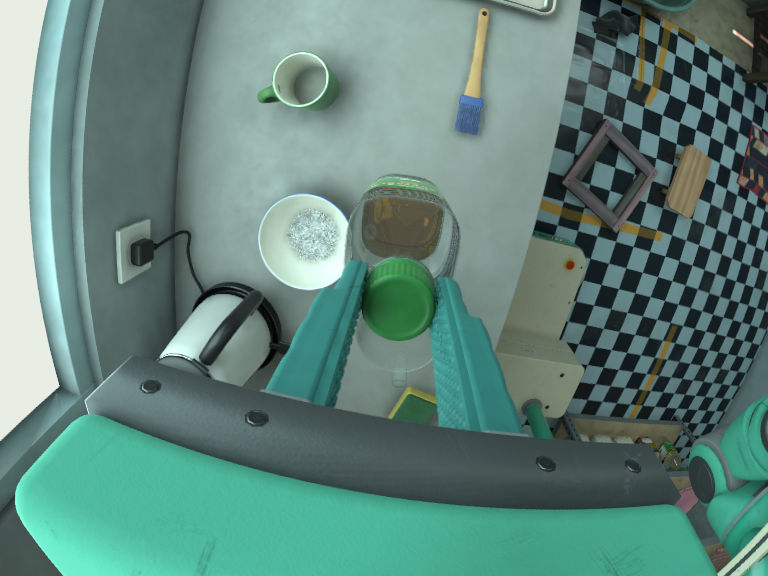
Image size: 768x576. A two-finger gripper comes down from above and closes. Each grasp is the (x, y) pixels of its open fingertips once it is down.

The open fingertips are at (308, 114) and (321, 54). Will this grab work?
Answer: Yes

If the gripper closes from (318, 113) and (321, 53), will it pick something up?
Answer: Yes

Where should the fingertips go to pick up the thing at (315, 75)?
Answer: [[276, 106], [299, 49]]

